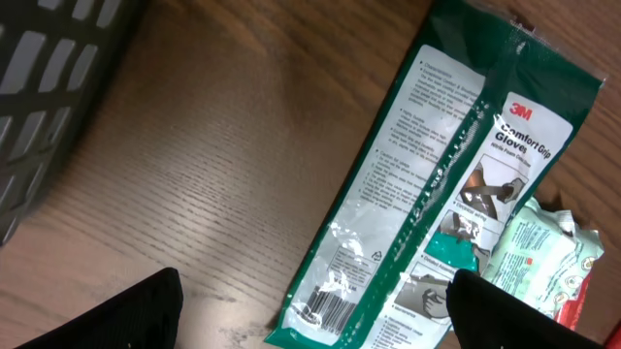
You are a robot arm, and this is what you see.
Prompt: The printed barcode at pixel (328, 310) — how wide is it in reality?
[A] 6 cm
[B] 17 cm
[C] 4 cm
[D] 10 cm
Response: C

